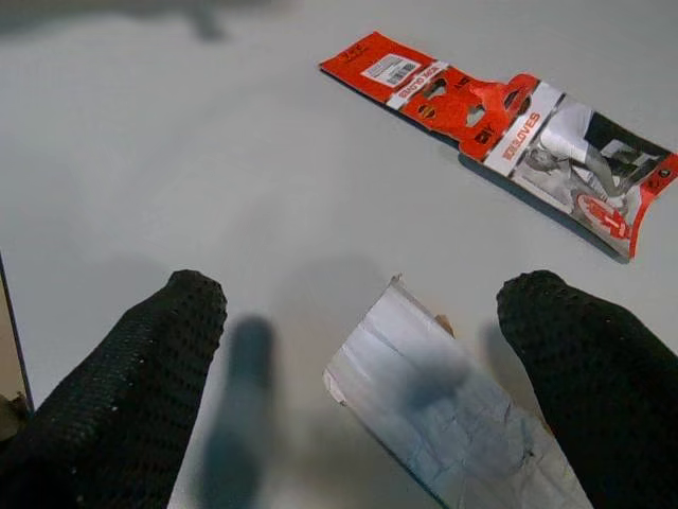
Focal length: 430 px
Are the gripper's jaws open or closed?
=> Open
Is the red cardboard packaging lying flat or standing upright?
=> Lying down on the surface
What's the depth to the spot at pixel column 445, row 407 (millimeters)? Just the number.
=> 104
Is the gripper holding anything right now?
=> No, nothing appears to be held between its two black fingers.
